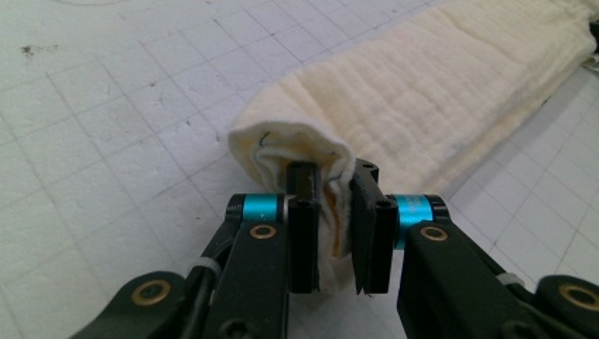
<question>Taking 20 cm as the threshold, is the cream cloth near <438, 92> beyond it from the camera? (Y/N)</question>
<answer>N</answer>
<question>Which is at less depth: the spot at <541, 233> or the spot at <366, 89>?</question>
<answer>The spot at <366, 89></answer>
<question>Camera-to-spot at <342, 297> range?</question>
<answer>9.7 cm</answer>
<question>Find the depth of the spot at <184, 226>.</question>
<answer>10.5 cm</answer>
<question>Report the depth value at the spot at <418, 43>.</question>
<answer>13.7 cm</answer>
